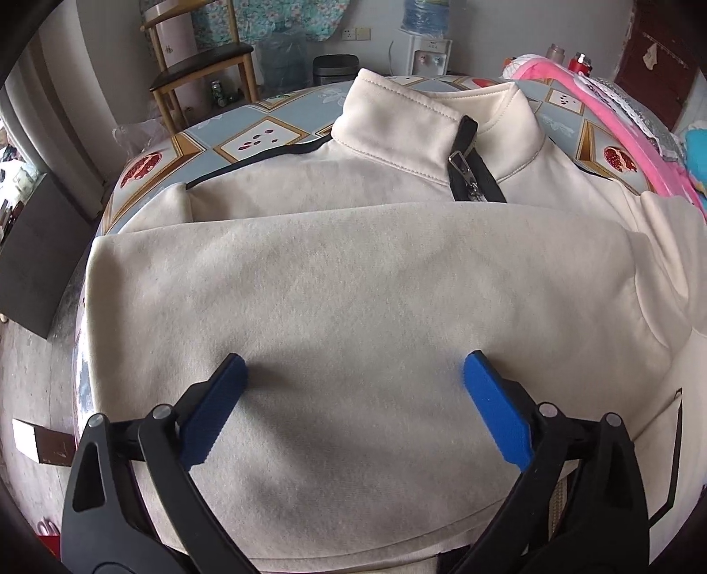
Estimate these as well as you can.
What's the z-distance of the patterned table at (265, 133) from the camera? ~216 mm
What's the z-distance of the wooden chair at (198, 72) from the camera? ~665 mm
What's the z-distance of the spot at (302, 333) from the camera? ~104 mm
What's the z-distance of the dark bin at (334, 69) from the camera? ~1067 mm
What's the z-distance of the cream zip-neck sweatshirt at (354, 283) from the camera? ~112 mm
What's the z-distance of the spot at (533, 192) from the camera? ~155 mm
